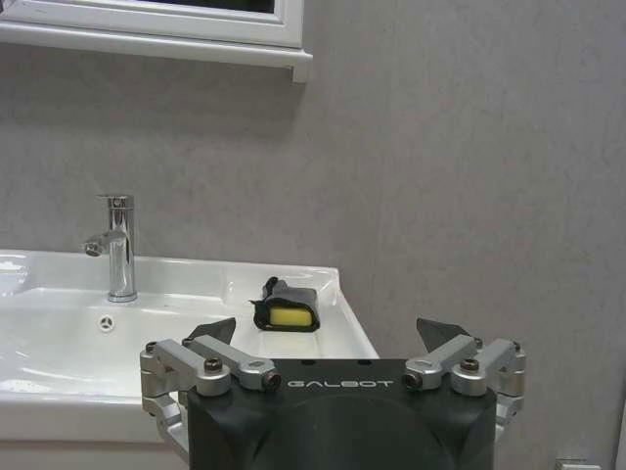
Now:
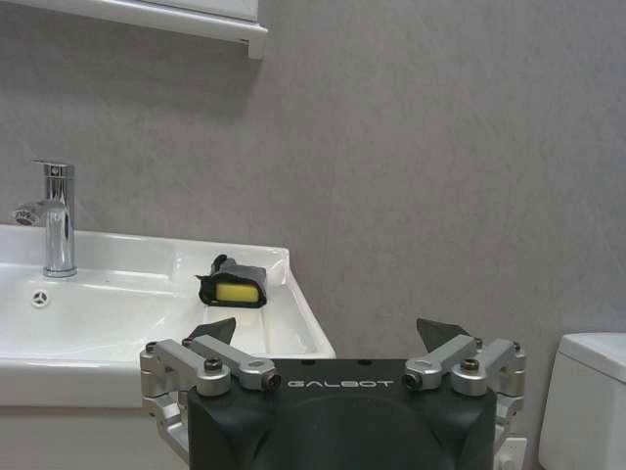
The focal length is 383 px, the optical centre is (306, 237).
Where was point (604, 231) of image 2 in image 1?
out of view
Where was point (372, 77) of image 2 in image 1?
[417, 92]
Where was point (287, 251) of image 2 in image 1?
[336, 271]
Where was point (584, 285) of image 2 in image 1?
out of view
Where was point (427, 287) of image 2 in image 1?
[482, 303]
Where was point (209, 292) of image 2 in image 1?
[263, 317]
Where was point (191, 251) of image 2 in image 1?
[243, 273]
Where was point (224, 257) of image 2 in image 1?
[275, 279]
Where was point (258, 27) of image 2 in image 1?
[303, 54]
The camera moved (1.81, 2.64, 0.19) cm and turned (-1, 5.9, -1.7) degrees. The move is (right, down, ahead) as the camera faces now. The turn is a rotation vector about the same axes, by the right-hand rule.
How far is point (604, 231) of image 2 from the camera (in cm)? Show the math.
Same point in image 1: out of view, so can't triangulate
Depth ≈ 89.9 cm
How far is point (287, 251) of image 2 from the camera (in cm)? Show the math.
Same point in image 1: (336, 271)
Lens distortion: small
Corrected for the turn = (336, 271) rotated by (1, -5.9, 1.7) degrees = (296, 264)
Disparity in y = 264 - 251 = 13 px
Pixels from centre = 264 - 237 = 27 px
Depth = (focal length × move down - pixels from centre × move ahead) / disparity = (383 × 2.64 - 27 × 0.19) / 13 = (1011.12 - 5.13) / 13 = 1005.99 / 13 = 77.4 cm
